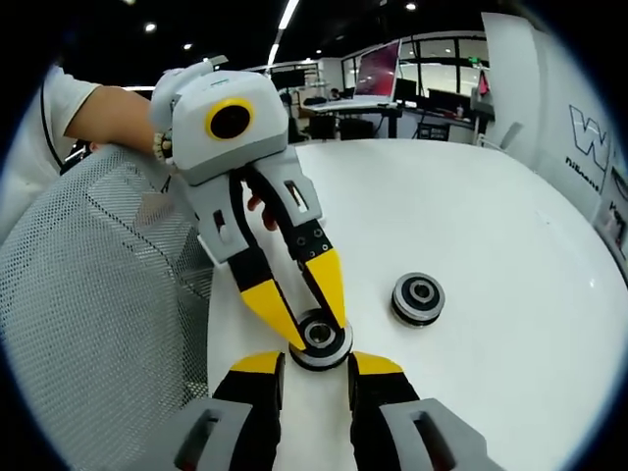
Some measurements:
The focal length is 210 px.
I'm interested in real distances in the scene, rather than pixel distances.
the point at [359, 240] ↔ the point at [363, 227] distance:
2.5cm
camera proximity the point at [218, 235] vs the point at [273, 378]:
the point at [273, 378]
range to the point at [193, 139]:
8.1cm
the point at [235, 339] distance to camera:
14.1cm
the point at [359, 240] z distance from camera:
21.4cm
lens-to-point at [363, 227] distance:
23.1cm
